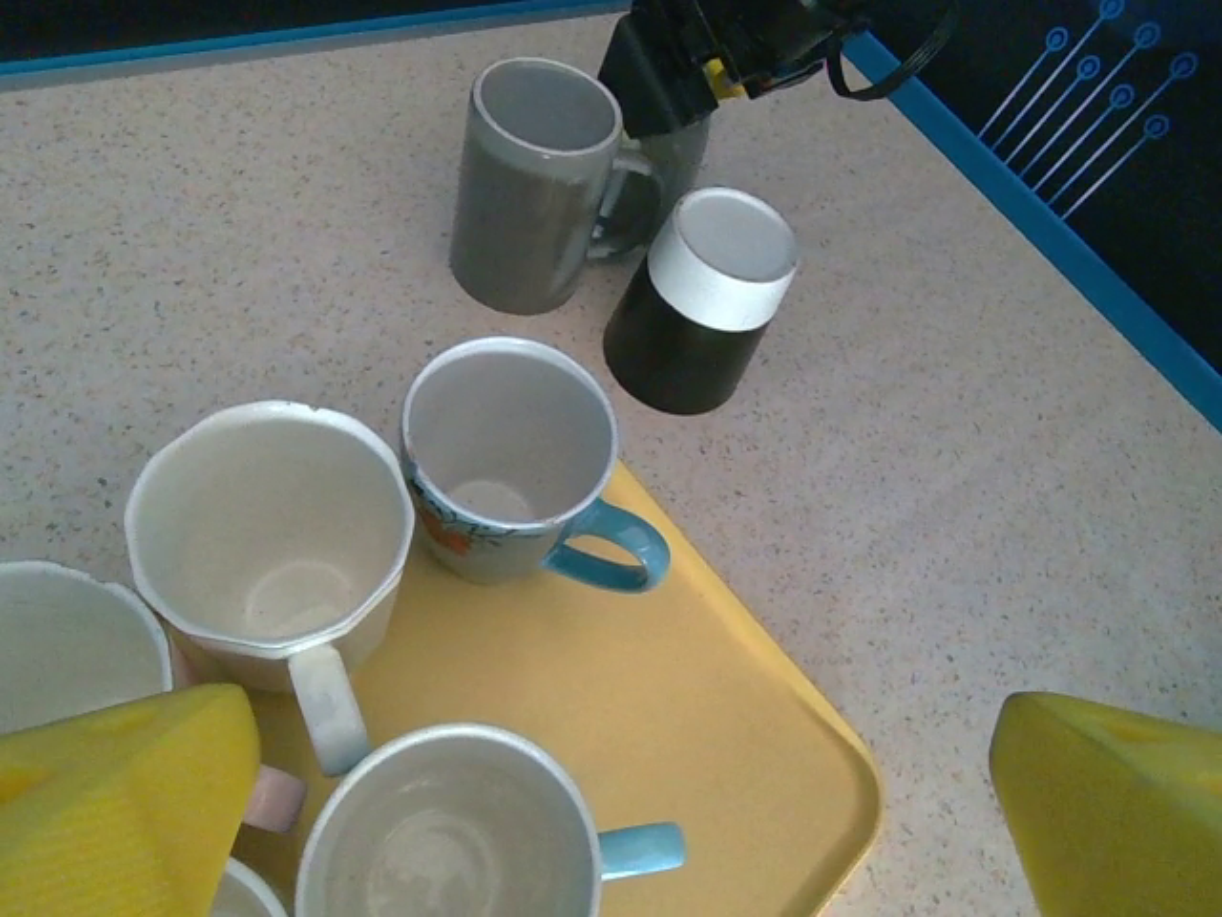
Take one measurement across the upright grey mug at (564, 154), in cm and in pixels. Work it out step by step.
True span ≈ 12.9 cm
Opposite edges: (544, 311), (575, 69)
Span in the image = sqrt((575 - 544)^2 + (311 - 69)^2) = 244 px
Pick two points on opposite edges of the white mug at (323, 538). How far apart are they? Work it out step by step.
True span ≈ 7.9 cm
Opposite edges: (211, 656), (396, 463)
Span in the image = sqrt((396 - 211)^2 + (656 - 463)^2) = 267 px
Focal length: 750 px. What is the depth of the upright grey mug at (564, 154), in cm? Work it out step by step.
Distance from the camera = focal length * true span / span in the image = 750 * 12.9 / 244 = 39.7 cm
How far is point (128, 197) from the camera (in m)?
0.412
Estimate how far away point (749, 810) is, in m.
0.330
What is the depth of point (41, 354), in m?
0.355
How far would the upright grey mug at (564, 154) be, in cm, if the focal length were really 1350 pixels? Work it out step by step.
Distance from the camera = focal length * true span / span in the image = 1350 * 12.9 / 244 = 71.4 cm
